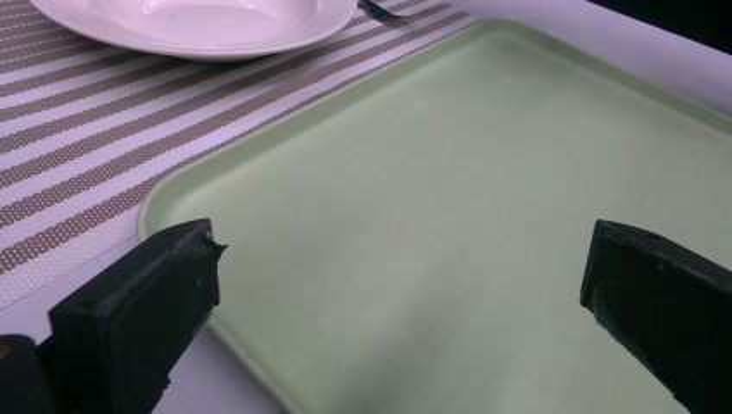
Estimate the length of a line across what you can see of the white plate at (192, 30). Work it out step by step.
True size ≈ 14.5 cm
Edge pixels: (71, 30), (337, 30)
Apparent size = 337 - 71 = 266 px
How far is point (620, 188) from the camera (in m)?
0.24
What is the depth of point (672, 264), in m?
0.07
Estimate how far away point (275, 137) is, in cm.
20.8
